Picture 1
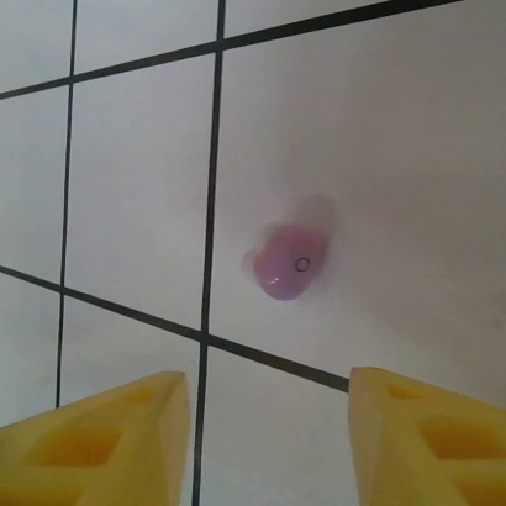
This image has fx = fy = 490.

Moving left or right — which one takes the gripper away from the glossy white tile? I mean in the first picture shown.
right
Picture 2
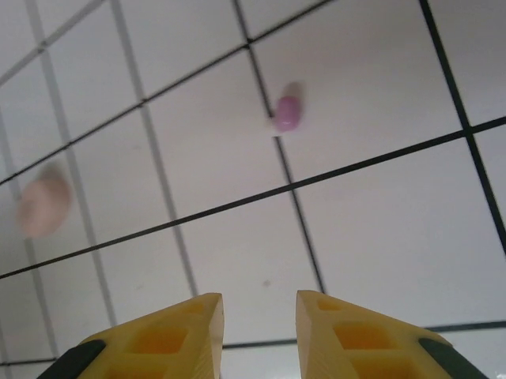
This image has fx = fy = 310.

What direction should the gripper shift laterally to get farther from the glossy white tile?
left
